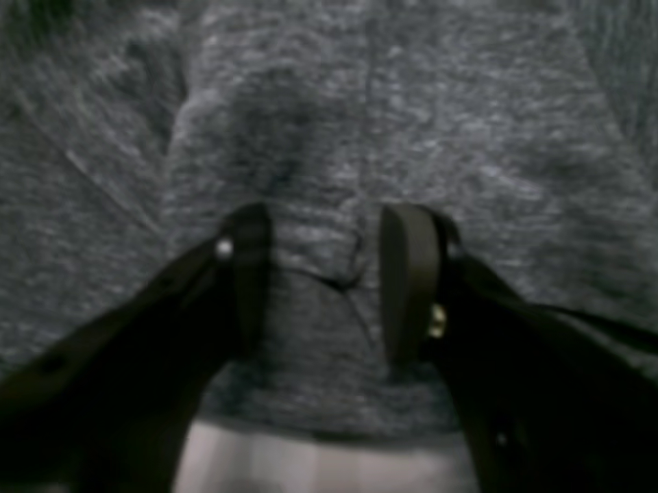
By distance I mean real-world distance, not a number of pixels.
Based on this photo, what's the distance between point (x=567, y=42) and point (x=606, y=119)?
3 centimetres.
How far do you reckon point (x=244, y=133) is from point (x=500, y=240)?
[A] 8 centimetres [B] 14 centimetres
A
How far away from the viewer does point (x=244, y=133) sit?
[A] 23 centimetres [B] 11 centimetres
B
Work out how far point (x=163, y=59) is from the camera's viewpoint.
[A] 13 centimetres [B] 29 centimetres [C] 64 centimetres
A
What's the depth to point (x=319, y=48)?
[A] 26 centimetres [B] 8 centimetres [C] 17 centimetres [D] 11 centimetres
D
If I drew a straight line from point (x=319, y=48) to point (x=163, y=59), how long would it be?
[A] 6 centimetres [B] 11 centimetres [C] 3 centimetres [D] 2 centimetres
A
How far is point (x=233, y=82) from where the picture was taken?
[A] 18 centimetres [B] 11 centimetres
B
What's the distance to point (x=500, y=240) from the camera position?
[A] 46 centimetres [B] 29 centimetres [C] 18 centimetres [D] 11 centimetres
D
